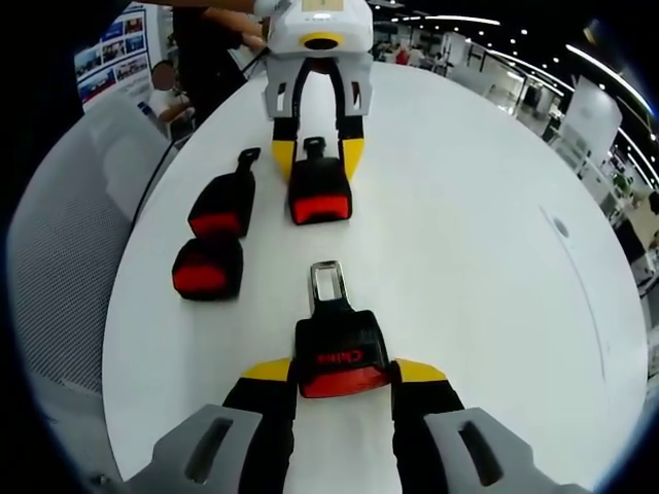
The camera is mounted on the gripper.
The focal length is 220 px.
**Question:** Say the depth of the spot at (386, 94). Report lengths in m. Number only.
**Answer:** 0.450

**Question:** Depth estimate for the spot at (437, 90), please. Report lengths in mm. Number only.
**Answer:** 586

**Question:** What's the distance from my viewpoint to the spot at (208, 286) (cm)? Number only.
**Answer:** 13.0

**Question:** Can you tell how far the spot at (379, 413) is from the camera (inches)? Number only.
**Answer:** 4.3

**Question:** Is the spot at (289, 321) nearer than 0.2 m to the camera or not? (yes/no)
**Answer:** Yes.

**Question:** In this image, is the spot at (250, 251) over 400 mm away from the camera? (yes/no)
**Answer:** No.

